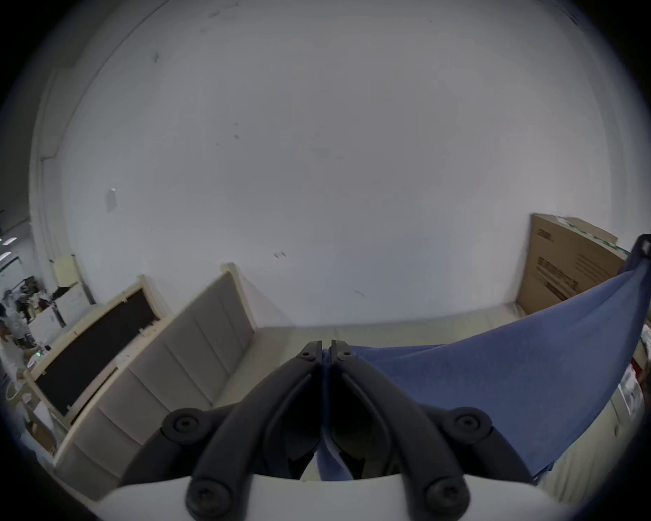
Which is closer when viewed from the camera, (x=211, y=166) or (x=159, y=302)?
(x=211, y=166)

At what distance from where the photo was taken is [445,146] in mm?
603

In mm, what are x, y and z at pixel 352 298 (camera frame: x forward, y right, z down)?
(898, 124, 175)

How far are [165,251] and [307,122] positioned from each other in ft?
3.463

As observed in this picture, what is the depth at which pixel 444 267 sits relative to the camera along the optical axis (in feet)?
2.579

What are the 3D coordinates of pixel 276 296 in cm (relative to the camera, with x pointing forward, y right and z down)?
(95.0, -23.9, 17.5)

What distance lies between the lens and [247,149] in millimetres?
706

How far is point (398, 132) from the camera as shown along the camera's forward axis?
2.022ft

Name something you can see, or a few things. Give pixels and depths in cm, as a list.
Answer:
- grey padded headboard [177, 360]: 48.3 cm

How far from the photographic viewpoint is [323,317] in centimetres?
95.9

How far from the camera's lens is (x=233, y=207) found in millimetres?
808

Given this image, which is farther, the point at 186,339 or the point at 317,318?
the point at 317,318

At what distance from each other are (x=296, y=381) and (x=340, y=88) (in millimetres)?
863

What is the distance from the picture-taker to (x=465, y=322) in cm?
77.3

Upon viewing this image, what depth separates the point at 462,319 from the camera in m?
0.793

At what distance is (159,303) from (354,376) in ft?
5.451

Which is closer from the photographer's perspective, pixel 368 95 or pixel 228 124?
pixel 368 95

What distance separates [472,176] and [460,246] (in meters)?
0.303
